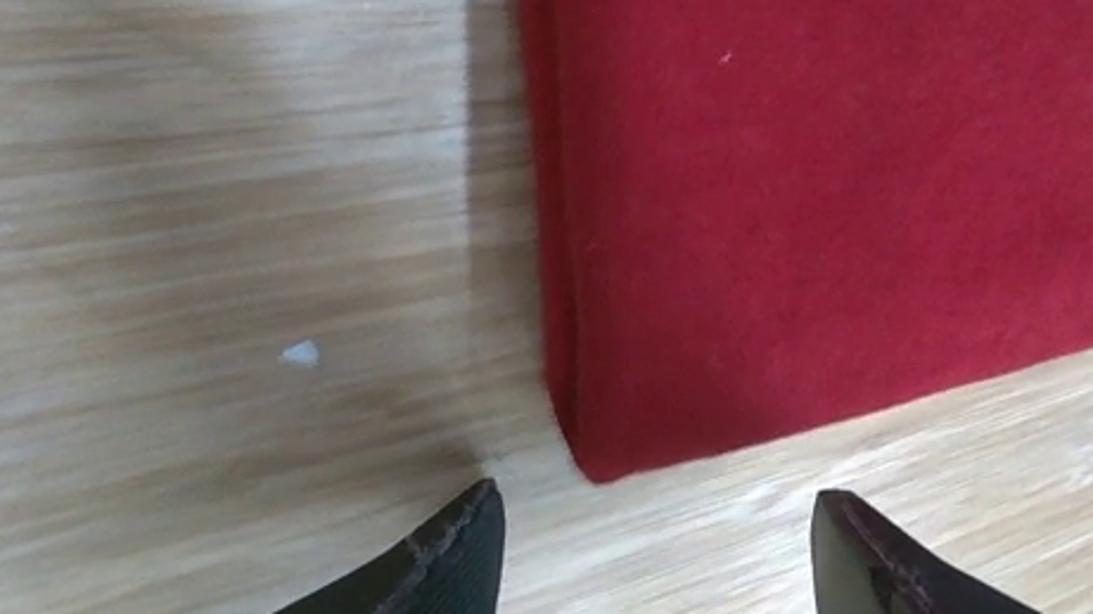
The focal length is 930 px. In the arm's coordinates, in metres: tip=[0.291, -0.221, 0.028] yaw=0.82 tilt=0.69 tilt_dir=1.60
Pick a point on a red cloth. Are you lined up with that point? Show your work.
Red cloth: at (921, 105)
Going straight down, the gripper lands at: (634, 478)
Offset right in the image ≈ 0.054 m
Offset up in the image ≈ 0.058 m
Image right, in the arm's axes = (cos(yaw), sin(yaw)) = (cos(0.82), sin(0.82)) = (0.682, 0.731)
Image up, in the arm's axes = (-sin(yaw), cos(yaw)) = (-0.731, 0.682)
Move = offset right · image right + offset up · image up = 0.054 · (0.682, 0.731) + 0.058 · (-0.731, 0.682) = (-0.006, 0.079) m
Target = tip + move = (0.291, -0.221) + (-0.006, 0.079) = (0.285, -0.142) m
Length of the move = √((-0.006)² + 0.079²) = 0.079 m
Lined up (within 0.02 m)? 0.079 ≥ 0.02, so no
